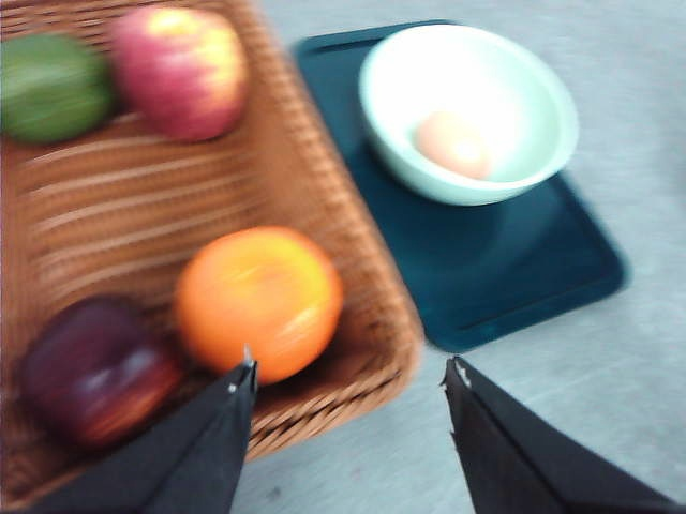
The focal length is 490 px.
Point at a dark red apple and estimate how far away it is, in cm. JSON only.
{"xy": [97, 372], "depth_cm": 19.7}
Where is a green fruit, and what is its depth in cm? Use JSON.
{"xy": [58, 91], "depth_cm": 27.0}
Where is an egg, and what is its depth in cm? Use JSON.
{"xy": [446, 139], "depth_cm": 36.7}
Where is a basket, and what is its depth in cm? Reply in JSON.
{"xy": [108, 209], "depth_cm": 29.2}
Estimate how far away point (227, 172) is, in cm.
32.0
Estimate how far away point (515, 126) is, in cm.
36.5
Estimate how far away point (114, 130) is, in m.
0.32
